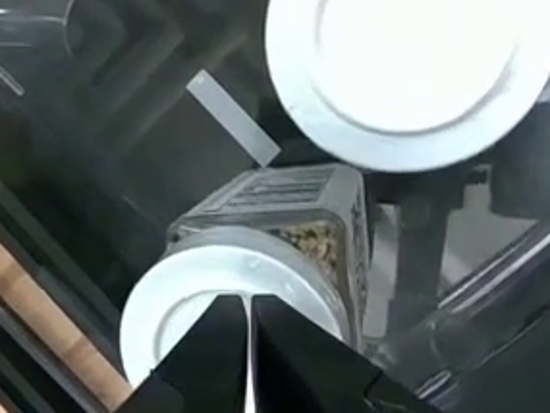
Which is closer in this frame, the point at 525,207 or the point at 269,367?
the point at 269,367

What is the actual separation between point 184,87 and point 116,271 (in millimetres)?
76

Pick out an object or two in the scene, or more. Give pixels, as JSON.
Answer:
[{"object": "white lid", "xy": [190, 309]}]

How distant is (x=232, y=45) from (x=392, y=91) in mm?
122

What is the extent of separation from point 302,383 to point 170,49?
0.17 metres

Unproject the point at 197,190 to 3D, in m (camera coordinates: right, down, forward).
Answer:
(-0.029, -0.006, 0.229)

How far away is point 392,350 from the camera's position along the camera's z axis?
0.23m

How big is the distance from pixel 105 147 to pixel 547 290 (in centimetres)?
16.1

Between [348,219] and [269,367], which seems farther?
[348,219]

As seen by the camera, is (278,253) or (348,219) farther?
(348,219)

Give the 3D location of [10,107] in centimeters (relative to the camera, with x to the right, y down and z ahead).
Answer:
(-10.3, -3.9, 23.3)

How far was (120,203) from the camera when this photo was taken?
0.24m

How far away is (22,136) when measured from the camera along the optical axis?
0.771ft

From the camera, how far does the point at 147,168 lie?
0.23m

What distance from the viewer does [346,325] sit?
12.1 centimetres

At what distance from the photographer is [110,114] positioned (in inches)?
8.98

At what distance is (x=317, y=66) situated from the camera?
102 millimetres

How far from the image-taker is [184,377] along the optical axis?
0.07m
